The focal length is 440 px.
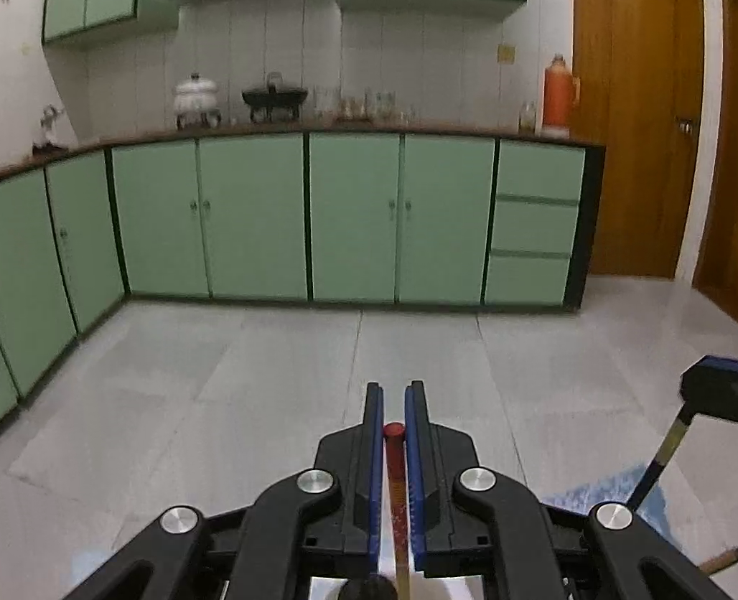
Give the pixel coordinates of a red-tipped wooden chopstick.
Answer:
[394,481]

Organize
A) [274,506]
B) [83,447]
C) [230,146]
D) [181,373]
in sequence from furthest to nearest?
[230,146], [181,373], [83,447], [274,506]

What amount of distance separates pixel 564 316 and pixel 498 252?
455 mm

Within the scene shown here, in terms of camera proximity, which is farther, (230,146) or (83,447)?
(230,146)

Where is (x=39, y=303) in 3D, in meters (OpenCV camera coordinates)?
(-1.193, 0.029, 1.269)

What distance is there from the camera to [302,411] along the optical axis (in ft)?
4.260

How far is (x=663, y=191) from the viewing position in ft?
6.810

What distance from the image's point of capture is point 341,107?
65.36 inches

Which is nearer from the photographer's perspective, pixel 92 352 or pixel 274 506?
pixel 274 506

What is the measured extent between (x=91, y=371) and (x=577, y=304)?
2.029 metres

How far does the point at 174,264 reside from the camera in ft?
6.066

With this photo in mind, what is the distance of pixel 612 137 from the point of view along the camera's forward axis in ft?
6.482

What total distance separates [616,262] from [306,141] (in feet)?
6.099

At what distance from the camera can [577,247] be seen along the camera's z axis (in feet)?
5.556

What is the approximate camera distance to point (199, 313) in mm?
1856

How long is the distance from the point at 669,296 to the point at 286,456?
7.047 ft

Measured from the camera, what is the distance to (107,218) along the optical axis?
1.707 meters

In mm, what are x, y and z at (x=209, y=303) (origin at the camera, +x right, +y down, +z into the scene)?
(-735, 23, 1949)
